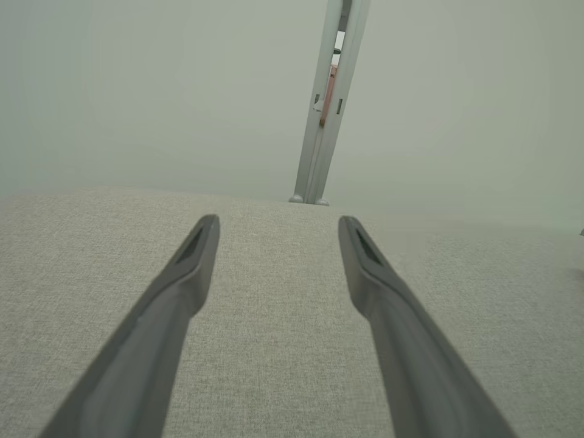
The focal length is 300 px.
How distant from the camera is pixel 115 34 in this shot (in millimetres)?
572

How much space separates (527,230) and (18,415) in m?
0.726

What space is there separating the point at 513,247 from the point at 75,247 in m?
0.599

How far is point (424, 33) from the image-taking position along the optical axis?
651 millimetres

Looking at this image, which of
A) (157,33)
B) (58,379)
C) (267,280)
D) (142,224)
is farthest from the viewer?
(157,33)

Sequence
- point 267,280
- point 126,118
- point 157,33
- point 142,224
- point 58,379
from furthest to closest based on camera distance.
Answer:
point 126,118
point 157,33
point 142,224
point 267,280
point 58,379

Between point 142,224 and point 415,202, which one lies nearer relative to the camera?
point 142,224

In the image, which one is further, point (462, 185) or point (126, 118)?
point (462, 185)

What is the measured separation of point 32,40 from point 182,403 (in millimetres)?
769

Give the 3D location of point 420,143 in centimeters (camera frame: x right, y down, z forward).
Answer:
(32.9, -19.4, 78.2)

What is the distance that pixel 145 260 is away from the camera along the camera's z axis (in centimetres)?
29.6

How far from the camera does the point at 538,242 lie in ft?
1.707

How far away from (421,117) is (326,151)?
0.246 m

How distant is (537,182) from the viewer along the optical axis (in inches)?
35.14

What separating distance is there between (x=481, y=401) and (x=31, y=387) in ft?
0.830

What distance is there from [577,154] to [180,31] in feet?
3.593

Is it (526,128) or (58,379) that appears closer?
(58,379)

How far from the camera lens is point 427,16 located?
0.635 metres

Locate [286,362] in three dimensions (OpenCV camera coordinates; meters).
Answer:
(-0.004, 0.111, 0.231)

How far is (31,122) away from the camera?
0.626 m

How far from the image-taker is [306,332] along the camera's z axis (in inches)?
10.17

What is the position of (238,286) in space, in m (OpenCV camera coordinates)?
(-0.052, 0.066, 0.287)

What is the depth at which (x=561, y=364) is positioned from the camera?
0.280 meters
